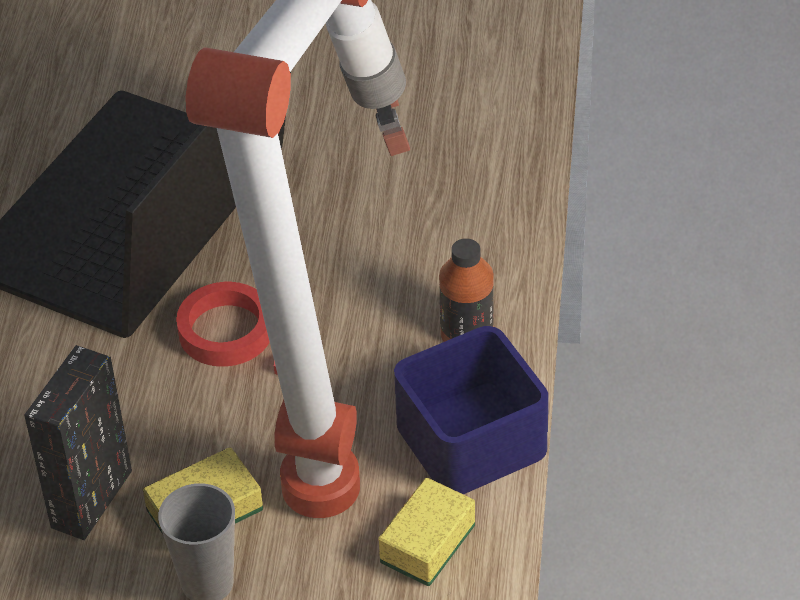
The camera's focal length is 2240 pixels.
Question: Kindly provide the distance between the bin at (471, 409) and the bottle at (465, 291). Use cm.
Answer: 12 centimetres

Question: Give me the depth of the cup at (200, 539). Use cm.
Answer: 220 centimetres

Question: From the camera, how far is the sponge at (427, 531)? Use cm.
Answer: 219 centimetres

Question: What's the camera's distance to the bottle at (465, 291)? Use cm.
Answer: 234 centimetres

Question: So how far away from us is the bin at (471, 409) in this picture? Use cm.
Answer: 235 centimetres

